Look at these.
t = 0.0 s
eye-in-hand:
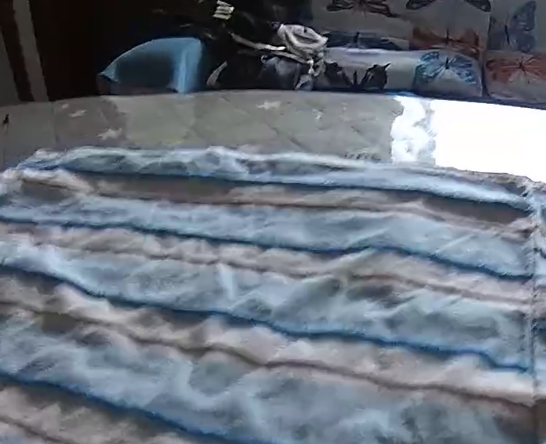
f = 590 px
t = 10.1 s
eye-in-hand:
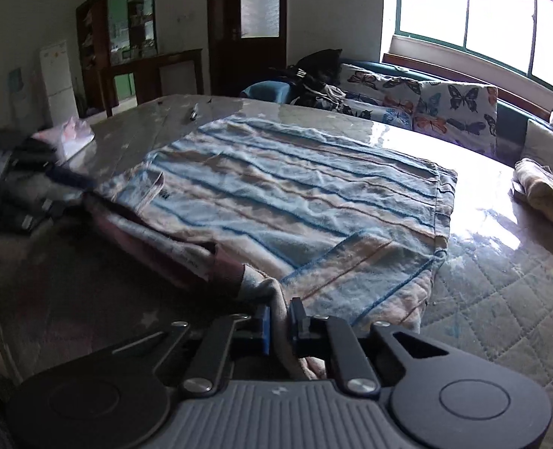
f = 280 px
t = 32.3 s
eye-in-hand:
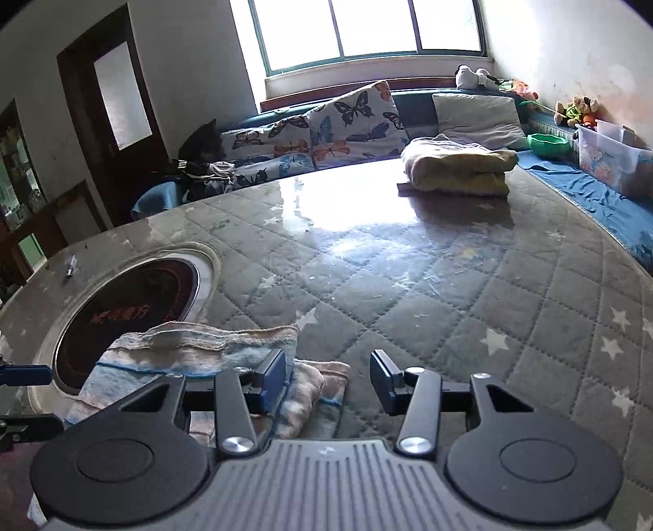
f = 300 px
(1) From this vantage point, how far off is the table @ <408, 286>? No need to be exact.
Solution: 25 cm
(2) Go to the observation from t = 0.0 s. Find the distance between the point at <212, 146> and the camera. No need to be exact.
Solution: 43 cm
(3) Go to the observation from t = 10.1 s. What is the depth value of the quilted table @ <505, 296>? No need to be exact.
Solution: 19 cm
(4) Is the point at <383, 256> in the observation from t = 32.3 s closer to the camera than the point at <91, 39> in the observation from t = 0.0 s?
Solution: yes
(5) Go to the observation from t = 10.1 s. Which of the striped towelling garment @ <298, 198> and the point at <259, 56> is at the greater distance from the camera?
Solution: the point at <259, 56>
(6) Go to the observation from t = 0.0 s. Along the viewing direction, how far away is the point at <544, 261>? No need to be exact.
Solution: 27 cm
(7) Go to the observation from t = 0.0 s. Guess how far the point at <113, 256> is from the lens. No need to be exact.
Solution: 33 cm
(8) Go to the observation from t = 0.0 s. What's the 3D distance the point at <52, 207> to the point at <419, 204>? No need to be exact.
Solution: 25 cm
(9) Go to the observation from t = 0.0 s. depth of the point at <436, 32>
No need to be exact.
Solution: 174 cm
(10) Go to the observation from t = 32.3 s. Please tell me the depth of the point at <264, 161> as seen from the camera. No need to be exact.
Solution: 172 cm
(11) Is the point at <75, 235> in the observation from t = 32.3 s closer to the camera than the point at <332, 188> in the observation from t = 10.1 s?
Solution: no
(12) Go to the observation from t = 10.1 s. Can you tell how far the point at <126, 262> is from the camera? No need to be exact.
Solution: 23 cm
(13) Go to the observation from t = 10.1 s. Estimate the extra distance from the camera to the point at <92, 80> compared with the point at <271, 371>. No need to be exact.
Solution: 331 cm
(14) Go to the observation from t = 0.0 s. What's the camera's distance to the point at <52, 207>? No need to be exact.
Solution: 40 cm
